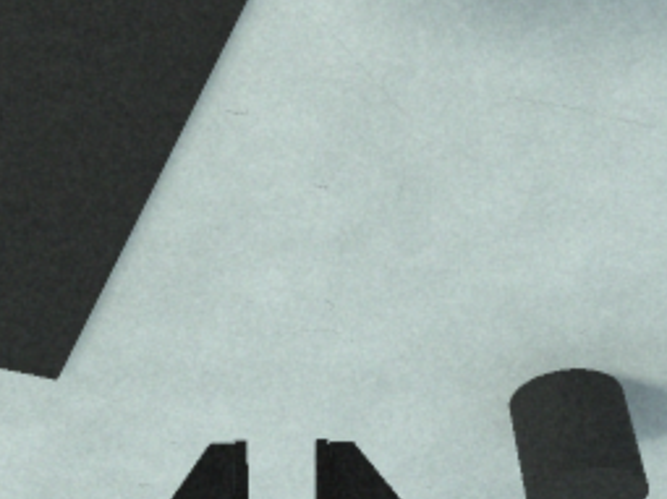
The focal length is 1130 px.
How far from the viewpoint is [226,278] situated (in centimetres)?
25.3

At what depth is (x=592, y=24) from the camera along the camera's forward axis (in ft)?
0.663

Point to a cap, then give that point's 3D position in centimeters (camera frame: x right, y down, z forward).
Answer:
[576, 448], at (5.7, 4.7, 27.4)

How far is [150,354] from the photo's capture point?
10.80 inches

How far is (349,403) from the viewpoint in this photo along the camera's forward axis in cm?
29.6

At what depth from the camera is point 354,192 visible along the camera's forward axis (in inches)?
9.17

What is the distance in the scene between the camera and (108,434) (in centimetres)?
30.3

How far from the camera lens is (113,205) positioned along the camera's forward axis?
0.228 meters

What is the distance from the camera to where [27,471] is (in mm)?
316
